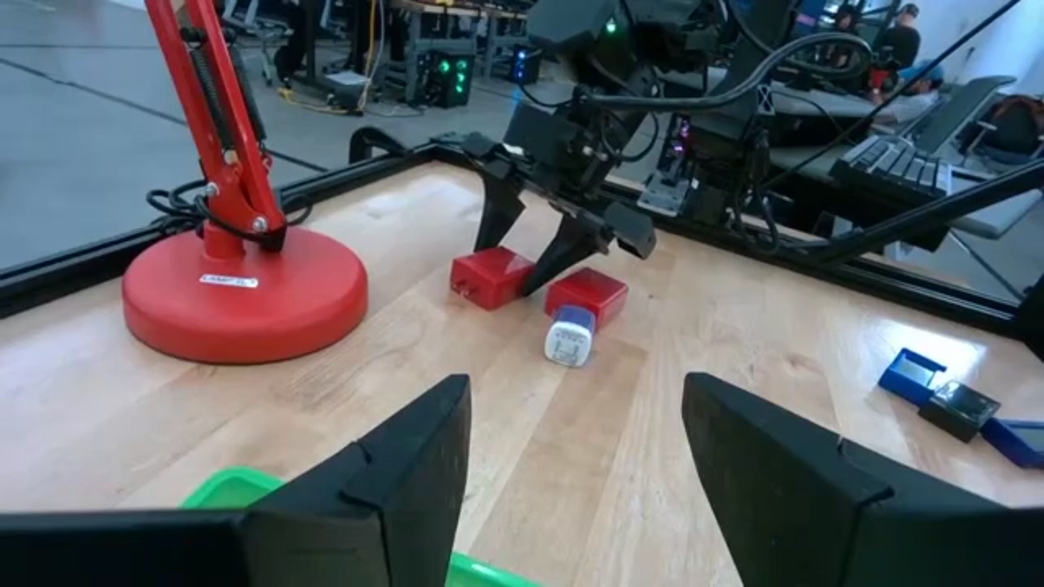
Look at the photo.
| the red plug block near (x=491, y=271) width across | 53 millimeters. |
| nearer item, the red plug block near (x=491, y=271) vs the green tray near (x=237, y=486) | The green tray. |
